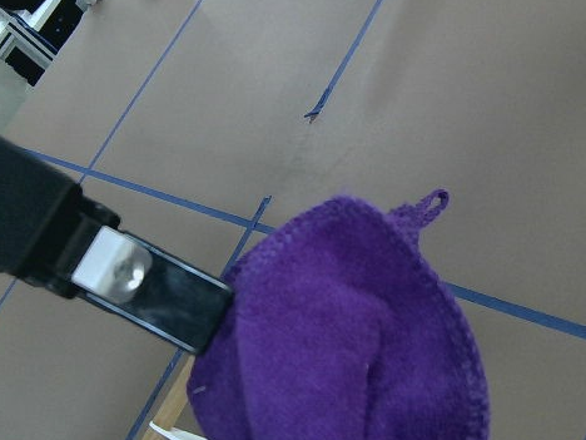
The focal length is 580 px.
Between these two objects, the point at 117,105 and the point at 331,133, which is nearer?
the point at 331,133

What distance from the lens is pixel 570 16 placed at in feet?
1.924

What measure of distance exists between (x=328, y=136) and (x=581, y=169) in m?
0.285

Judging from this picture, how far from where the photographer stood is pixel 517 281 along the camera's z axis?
1.578 ft

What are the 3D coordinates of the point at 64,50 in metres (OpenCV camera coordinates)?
(-0.496, -0.367, 1.258)

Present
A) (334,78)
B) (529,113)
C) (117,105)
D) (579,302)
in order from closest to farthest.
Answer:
(579,302)
(529,113)
(334,78)
(117,105)

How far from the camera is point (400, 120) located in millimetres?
640

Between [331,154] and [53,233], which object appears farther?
[331,154]

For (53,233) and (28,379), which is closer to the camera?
(53,233)

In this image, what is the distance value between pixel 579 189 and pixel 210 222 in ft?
1.360

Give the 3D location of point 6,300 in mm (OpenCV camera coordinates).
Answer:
(-440, 123, 884)

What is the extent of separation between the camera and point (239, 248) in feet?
2.206

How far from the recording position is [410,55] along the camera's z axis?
68.2cm

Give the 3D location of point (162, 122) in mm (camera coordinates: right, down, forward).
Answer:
(-203, -152, 901)

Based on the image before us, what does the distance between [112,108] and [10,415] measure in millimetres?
526

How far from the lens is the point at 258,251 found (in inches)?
6.84

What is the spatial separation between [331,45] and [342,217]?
63.8cm

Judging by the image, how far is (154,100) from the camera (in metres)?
0.945

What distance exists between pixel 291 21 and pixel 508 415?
62.5cm

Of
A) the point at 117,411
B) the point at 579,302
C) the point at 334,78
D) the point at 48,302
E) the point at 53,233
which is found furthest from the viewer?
the point at 48,302

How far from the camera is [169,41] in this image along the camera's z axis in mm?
1020

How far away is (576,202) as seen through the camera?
1.601 ft

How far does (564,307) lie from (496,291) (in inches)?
2.13
